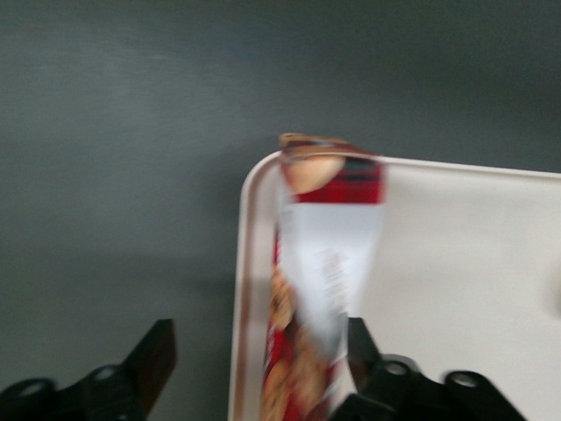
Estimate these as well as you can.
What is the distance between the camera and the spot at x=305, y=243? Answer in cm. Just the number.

17.6

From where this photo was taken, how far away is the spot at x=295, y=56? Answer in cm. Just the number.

22.7

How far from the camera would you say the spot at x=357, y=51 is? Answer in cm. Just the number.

22.9

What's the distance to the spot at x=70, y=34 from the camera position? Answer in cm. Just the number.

21.5

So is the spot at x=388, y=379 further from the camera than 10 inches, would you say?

No

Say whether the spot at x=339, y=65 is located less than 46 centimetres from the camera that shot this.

Yes

